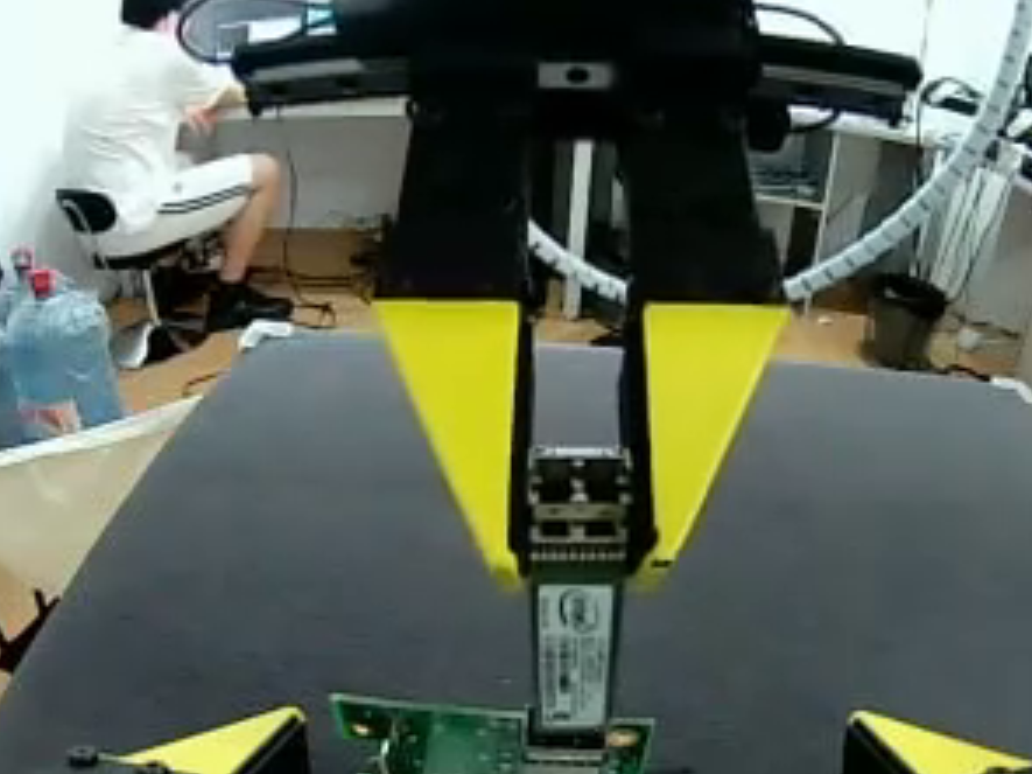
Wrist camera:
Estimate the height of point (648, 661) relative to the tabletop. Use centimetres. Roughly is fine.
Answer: 0cm
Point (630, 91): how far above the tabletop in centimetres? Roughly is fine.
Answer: 26cm
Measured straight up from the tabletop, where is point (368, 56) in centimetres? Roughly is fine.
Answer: 26cm
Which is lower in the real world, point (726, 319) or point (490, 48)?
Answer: point (726, 319)
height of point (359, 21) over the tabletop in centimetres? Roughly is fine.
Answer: 27cm
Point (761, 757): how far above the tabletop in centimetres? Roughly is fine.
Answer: 0cm
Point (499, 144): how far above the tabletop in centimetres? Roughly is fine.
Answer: 25cm
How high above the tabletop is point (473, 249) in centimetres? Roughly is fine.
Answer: 23cm
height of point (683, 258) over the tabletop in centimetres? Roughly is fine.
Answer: 23cm
